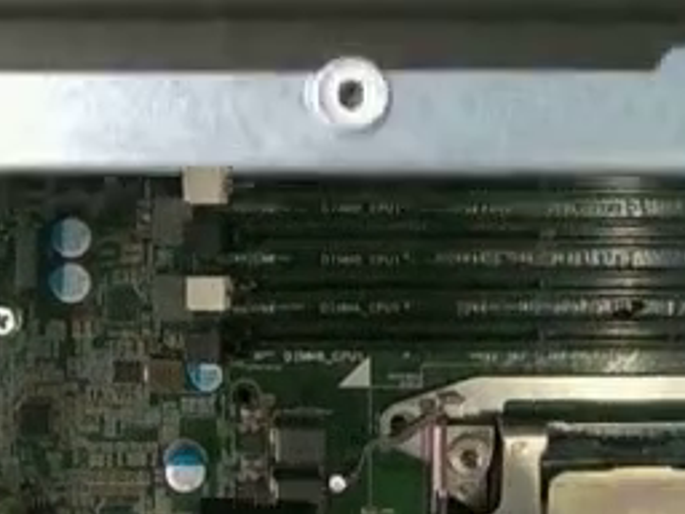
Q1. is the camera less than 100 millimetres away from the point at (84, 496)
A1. no

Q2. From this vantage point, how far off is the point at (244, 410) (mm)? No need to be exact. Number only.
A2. 221

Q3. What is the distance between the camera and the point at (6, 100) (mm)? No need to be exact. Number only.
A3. 66

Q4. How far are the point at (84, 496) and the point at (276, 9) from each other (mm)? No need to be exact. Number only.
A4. 172

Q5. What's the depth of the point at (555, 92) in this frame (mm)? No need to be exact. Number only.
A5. 72

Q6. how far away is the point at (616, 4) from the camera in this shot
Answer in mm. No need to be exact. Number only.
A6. 70

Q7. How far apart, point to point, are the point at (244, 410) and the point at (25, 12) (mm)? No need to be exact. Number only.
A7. 163

